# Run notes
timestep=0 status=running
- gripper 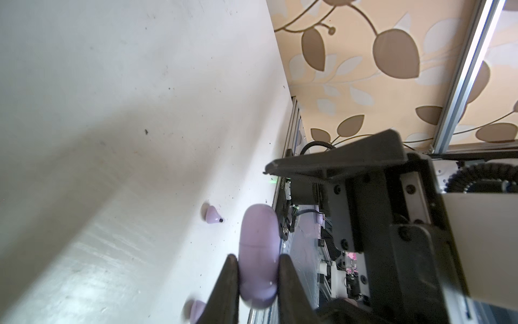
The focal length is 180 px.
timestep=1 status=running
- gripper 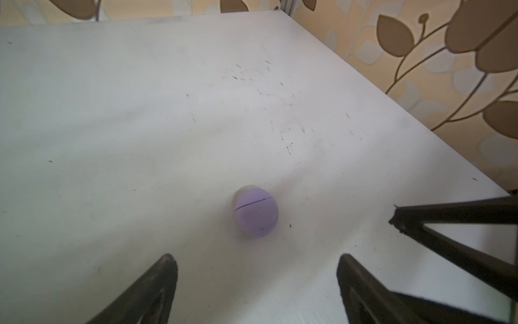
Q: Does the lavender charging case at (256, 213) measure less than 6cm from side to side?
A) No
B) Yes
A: B)
